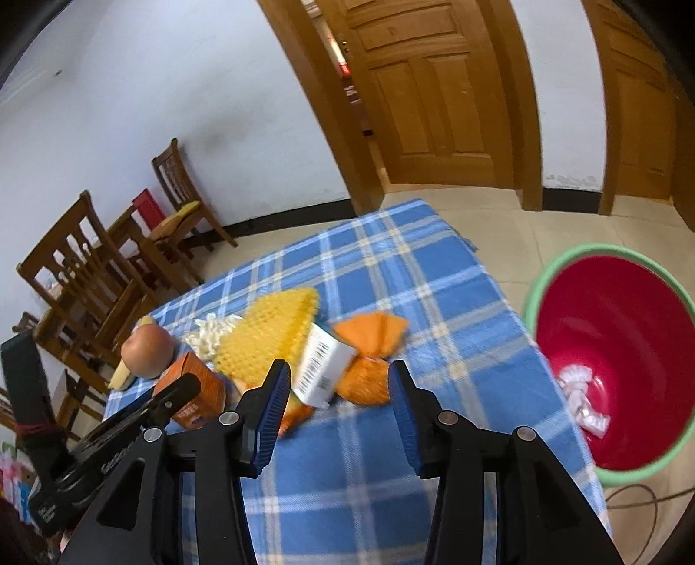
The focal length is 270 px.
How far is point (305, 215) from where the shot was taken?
1577 millimetres

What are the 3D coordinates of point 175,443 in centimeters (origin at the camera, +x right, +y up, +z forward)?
(-5.3, -4.7, 6.5)

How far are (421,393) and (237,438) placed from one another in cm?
6.6

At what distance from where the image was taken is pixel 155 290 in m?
2.007

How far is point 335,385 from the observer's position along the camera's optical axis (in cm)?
17.6

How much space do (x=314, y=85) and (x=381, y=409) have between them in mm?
1262

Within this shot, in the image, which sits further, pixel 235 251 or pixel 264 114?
pixel 235 251

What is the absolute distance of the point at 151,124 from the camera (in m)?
1.211

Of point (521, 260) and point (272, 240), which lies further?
point (272, 240)

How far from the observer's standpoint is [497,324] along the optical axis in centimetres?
18.3

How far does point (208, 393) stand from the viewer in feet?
0.622

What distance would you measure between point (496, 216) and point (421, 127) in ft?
2.056

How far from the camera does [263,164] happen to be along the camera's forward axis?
1.359 m

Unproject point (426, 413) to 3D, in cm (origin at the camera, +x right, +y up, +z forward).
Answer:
(2.8, -3.9, 8.0)

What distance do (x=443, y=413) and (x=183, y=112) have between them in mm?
1862

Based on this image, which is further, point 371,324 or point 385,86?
point 385,86

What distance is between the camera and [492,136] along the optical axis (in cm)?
100.8

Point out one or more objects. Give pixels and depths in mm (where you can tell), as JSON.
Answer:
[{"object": "barcode label", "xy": [316, 367], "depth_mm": 171}, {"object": "red bin", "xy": [617, 348]}]
